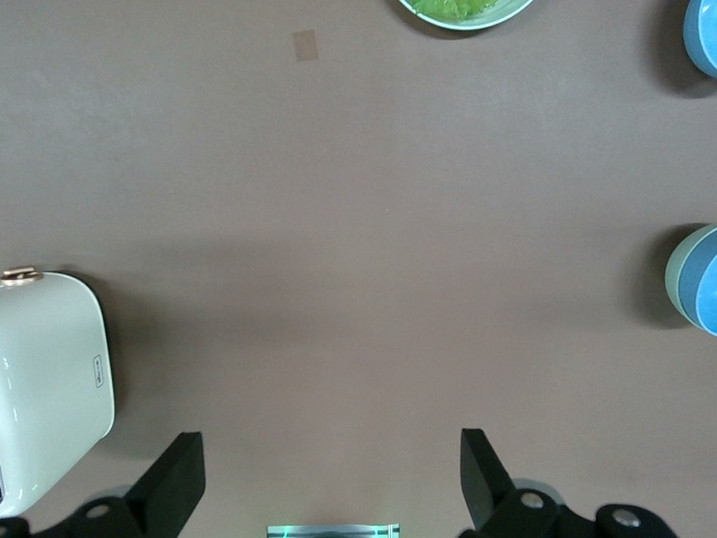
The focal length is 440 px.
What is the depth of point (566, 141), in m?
0.499
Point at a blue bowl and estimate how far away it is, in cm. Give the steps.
Location: (698, 277)
Edges: (697, 244), (697, 325)
Size in pixels = 325 - 244 = 81 px
Real size ≈ 8.8 cm
Depth = focal length · real size / size in pixels = 440 · 8.8 / 81 = 47.8 cm
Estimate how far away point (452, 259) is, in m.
0.533
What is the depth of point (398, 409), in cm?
58.5
